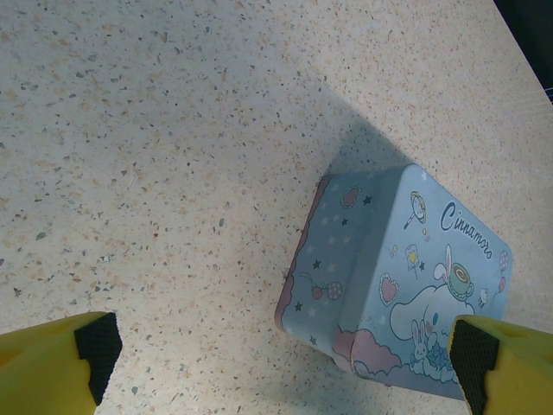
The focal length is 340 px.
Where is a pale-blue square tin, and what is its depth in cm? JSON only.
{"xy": [406, 268], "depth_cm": 20.1}
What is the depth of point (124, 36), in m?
0.180
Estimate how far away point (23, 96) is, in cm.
15.5
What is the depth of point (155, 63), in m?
0.190
